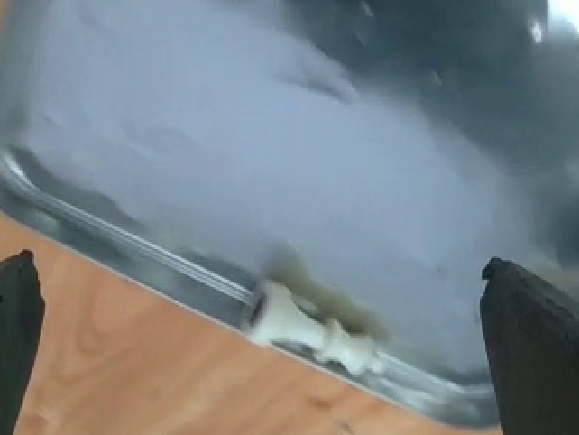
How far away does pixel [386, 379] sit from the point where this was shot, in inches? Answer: Approximately 10.3 in.
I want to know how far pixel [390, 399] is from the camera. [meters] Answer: Looks like 0.262 m.
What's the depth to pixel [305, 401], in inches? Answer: I'd say 10.9 in.
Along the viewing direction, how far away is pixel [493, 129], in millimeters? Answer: 199 mm, roughly.
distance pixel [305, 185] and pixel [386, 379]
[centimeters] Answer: That's roughly 8.0 cm.
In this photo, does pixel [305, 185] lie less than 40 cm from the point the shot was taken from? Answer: yes
